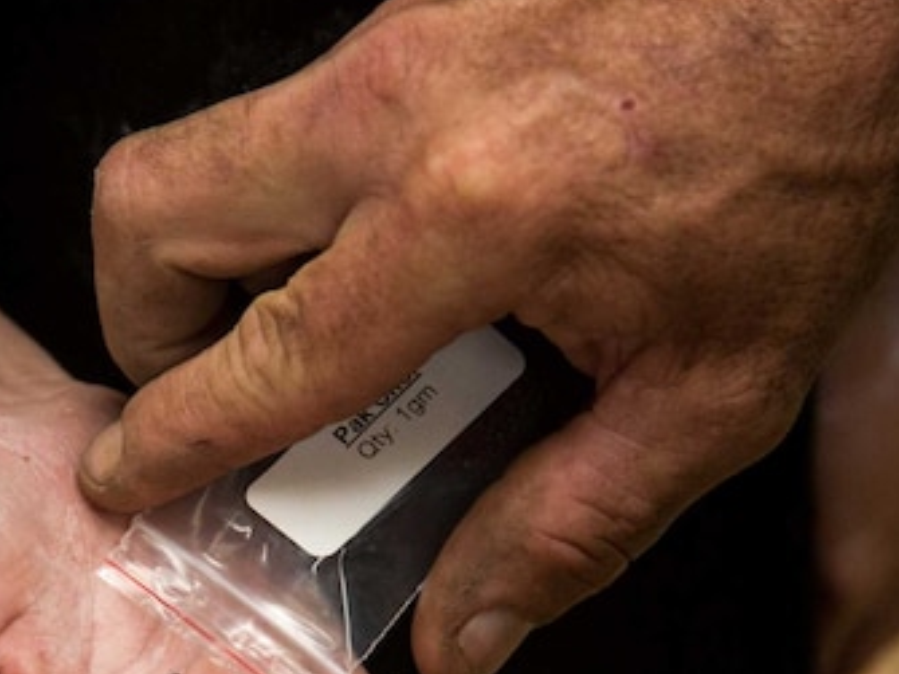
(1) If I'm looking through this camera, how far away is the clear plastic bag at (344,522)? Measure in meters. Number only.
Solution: 0.533
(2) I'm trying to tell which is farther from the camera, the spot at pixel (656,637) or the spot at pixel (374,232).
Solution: spot at pixel (656,637)
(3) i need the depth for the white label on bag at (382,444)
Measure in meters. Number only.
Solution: 0.531
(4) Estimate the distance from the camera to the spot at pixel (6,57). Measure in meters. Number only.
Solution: 0.543
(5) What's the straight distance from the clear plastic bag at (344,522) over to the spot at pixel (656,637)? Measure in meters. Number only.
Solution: 0.070
